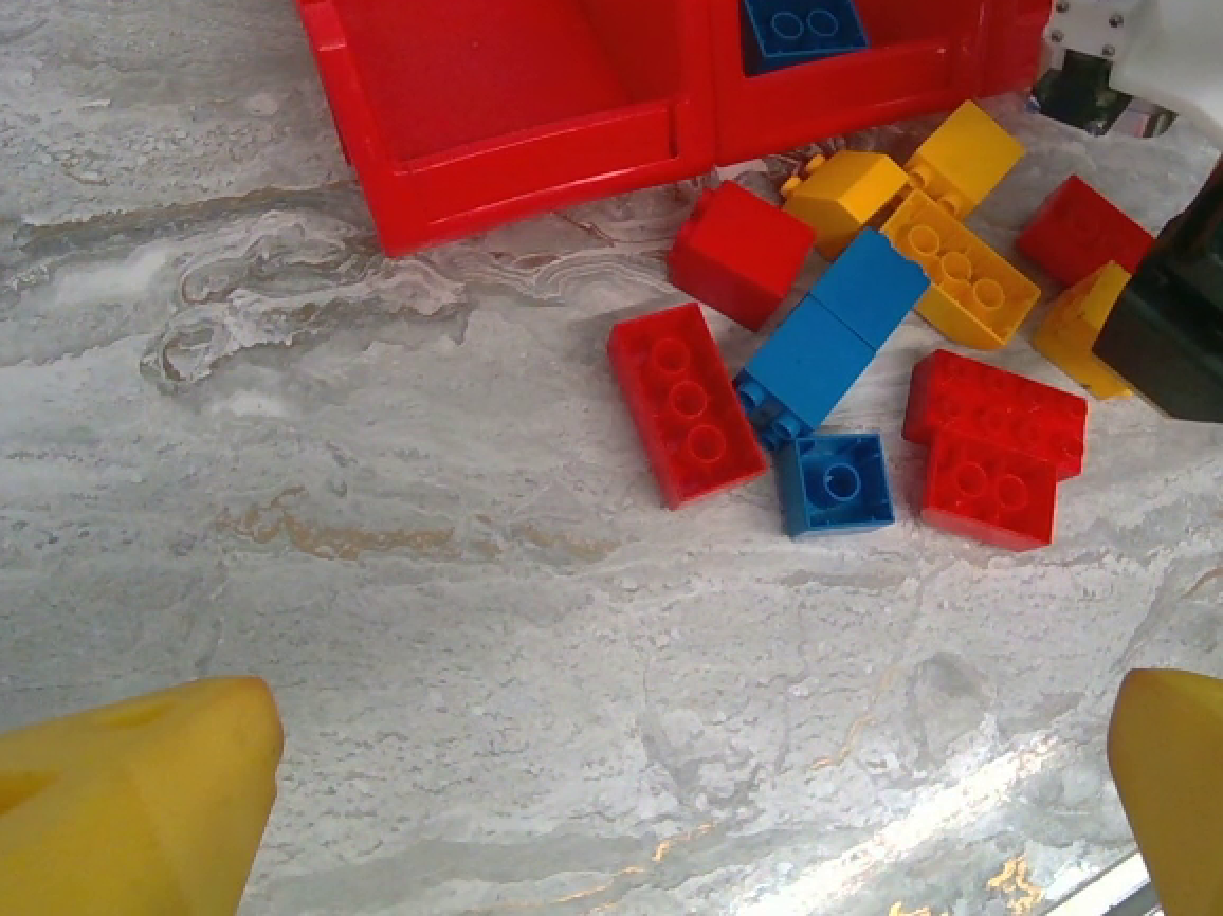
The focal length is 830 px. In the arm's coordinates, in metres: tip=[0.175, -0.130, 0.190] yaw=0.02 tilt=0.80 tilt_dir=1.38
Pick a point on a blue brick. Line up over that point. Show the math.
Blue brick: pixel (872, 282)
Spot straight below the gripper: (568, 706)
Offset right in the image ≈ 0.099 m
Offset up in the image ≈ 0.143 m
Image right, in the arm's axes = (cos(yaw), sin(yaw)) = (cos(0.02), sin(0.02)) = (1.000, 0.020)
Image up, in the arm's axes = (-sin(yaw), cos(yaw)) = (-0.020, 1.000)
Move = offset right × image right + offset up × image up = 0.099 × (1.000, 0.020) + 0.143 × (-0.020, 1.000) = (0.096, 0.145) m
New position = tip + move = (0.175, -0.130) + (0.096, 0.145) = (0.271, 0.015) m
Distance to move = √(0.096² + 0.145²) = 0.174 m
Lined up already (within 0.02 m)? 0.174 ≥ 0.02, so no
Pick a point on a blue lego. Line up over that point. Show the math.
Blue lego: pixel (830, 477)
Spot straight below the gripper: (568, 706)
Offset right in the image ≈ 0.086 m
Offset up in the image ≈ 0.075 m
Image right, in the arm's axes = (cos(yaw), sin(yaw)) = (cos(0.02), sin(0.02)) = (1.000, 0.020)
Image up, in the arm's axes = (-sin(yaw), cos(yaw)) = (-0.020, 1.000)
Move = offset right × image right + offset up × image up = 0.086 × (1.000, 0.020) + 0.075 × (-0.020, 1.000) = (0.084, 0.077) m
New position = tip + move = (0.175, -0.130) + (0.084, 0.077) = (0.259, -0.053) m
Distance to move = √(0.084² + 0.077²) = 0.114 m
Lined up already (within 0.02 m)? 0.114 ≥ 0.02, so no
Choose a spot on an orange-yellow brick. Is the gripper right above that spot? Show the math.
Orange-yellow brick: pixel (976, 301)
Spot straight below the gripper: (568, 706)
Offset right in the image ≈ 0.146 m
Offset up in the image ≈ 0.145 m
Image right, in the arm's axes = (cos(yaw), sin(yaw)) = (cos(0.02), sin(0.02)) = (1.000, 0.020)
Image up, in the arm's axes = (-sin(yaw), cos(yaw)) = (-0.020, 1.000)
Move = offset right × image right + offset up × image up = 0.146 × (1.000, 0.020) + 0.145 × (-0.020, 1.000) = (0.143, 0.148) m
New position = tip + move = (0.175, -0.130) + (0.143, 0.148) = (0.318, 0.018) m
Distance to move = √(0.143² + 0.148²) = 0.206 m
Lined up (within 0.02 m)? 0.206 ≥ 0.02, so no
